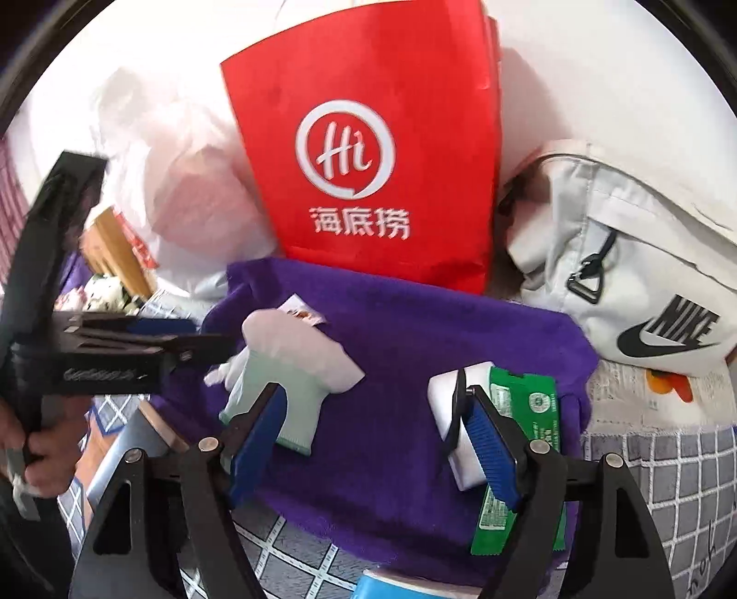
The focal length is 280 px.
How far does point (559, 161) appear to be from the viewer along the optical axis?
157 millimetres

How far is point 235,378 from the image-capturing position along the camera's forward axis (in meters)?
0.219

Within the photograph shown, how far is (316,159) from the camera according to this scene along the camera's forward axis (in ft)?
0.677

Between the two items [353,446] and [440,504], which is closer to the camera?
[440,504]

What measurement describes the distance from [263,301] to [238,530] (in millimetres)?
234

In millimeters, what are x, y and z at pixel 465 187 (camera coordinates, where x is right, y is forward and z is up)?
(66, 182, 90)

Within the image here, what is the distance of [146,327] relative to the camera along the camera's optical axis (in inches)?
6.26

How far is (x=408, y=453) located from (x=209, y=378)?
0.609 ft

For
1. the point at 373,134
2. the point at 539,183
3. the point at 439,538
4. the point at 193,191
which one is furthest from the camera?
the point at 193,191

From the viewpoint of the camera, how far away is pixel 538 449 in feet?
0.219

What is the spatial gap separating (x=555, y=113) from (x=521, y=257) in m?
0.166

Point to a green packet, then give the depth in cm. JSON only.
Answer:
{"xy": [525, 415], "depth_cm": 15.7}

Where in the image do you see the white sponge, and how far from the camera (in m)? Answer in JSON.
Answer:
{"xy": [444, 396], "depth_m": 0.183}

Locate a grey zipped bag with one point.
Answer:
(621,277)

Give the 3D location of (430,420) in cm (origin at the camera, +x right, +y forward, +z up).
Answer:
(4.2, 19.6, -7.9)

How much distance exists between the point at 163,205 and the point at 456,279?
0.302 m

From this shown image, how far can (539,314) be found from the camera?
20.9 cm

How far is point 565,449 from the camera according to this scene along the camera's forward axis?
13.5 centimetres

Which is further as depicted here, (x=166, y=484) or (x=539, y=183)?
(x=539, y=183)

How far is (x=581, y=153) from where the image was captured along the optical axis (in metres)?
0.138
